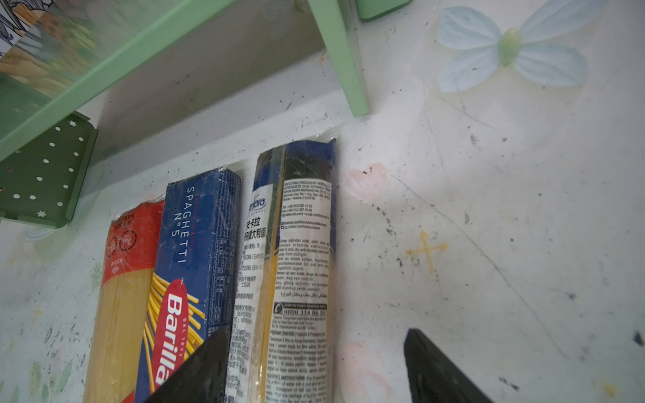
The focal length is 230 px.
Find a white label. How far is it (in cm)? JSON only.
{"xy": [296, 361], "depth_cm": 13.3}
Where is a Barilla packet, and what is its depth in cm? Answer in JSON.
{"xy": [193, 277], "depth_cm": 18.6}
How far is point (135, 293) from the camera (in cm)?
21.8
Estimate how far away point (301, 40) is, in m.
0.257
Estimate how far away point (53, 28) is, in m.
0.123
